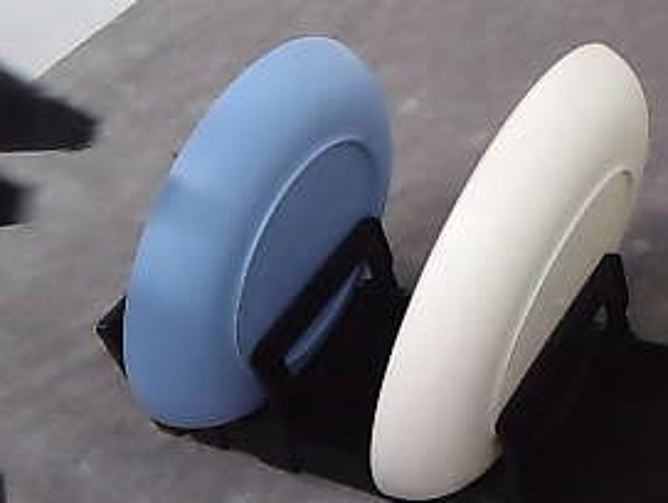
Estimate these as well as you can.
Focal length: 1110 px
- Need the camera-distance difference: the point at (168, 30) minus the point at (228, 385). Give it in cm. Just the number.
= 52.4
- If I'm looking through this camera, how far away is the point at (28, 494)? Give it in cm. Just the number.
= 60.9
- Find the distance between the point at (240, 459) and the camera. Give it in cm. Just the number.
= 57.4
- farther from camera: the point at (649, 11) than the point at (560, 228)? Yes or no?
= Yes
- For this image, determine the depth of the point at (610, 25). Give it in cm. Just the number.
= 77.9
- How far is the point at (610, 25) away from the point at (168, 30)? Give it in cm. Just the number.
= 43.6
- how far between the point at (560, 228) and the point at (228, 385)
Give it in cm. Just the number.
= 19.2
